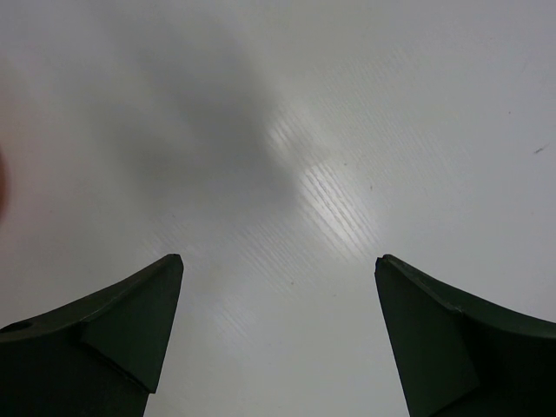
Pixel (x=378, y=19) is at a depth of 258 mm.
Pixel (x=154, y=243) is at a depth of 285 mm.
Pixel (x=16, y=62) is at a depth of 244 mm.
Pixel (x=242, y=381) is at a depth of 326 mm.
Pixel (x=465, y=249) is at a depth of 313 mm.
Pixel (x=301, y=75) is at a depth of 263 mm.
